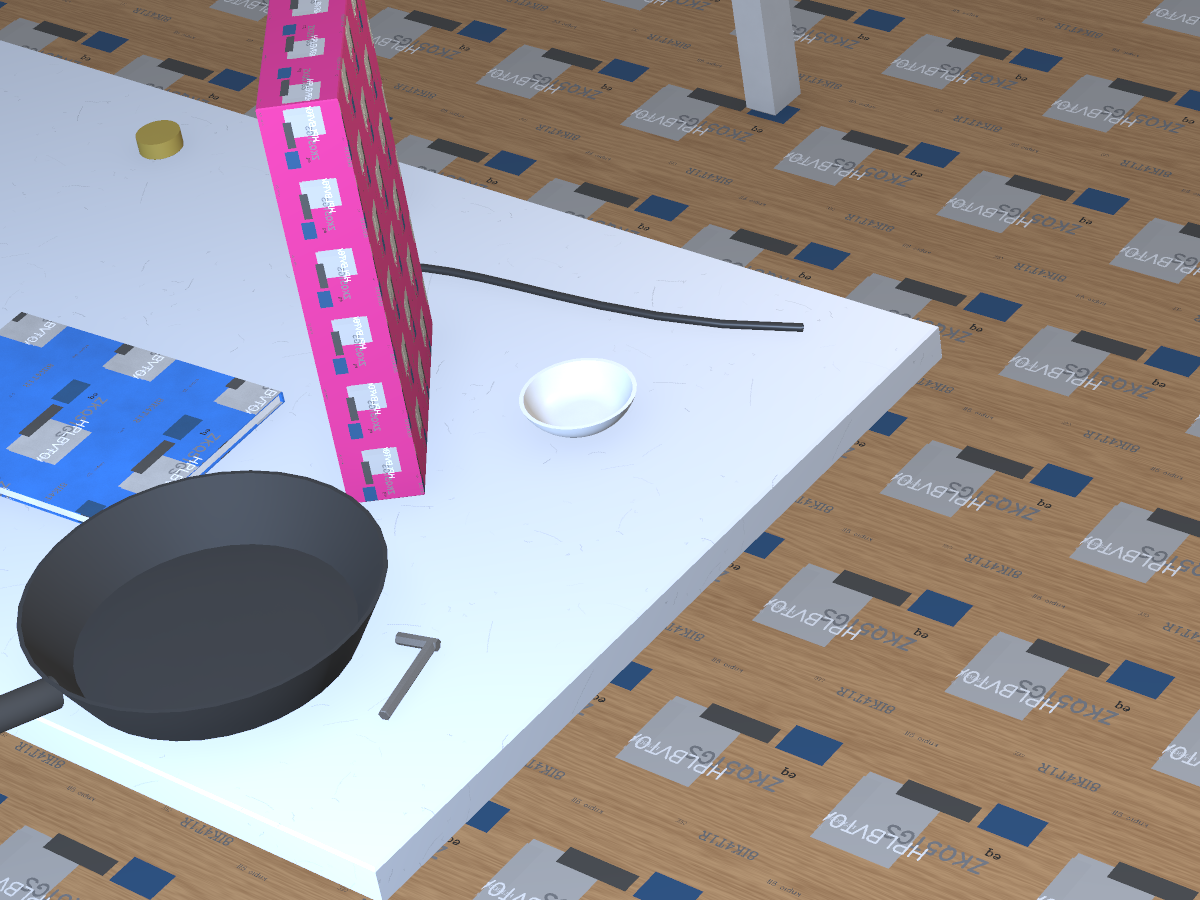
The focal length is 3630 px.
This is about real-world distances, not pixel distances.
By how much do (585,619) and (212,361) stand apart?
1.408 ft

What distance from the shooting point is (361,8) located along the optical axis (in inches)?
94.53

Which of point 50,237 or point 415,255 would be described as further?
point 50,237

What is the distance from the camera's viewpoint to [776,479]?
2.382 metres

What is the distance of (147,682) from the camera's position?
2302 mm

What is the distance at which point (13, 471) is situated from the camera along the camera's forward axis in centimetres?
249.6

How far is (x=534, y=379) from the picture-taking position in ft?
8.113

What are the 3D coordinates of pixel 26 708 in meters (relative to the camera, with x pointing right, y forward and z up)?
(-0.354, 2.238, -0.159)

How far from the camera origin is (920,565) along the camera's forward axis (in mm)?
3373

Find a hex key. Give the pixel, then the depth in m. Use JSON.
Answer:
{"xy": [412, 670], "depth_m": 2.268}

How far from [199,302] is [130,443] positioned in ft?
0.594

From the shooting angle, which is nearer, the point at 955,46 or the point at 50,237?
the point at 50,237

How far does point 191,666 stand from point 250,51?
210.3 cm

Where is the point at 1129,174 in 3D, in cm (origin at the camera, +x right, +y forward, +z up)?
(56.0, 383.9, 29.1)

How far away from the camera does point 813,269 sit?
378.3cm

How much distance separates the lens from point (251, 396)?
2527 mm

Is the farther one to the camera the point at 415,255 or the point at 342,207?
the point at 415,255

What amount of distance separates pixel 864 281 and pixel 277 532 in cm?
146.0
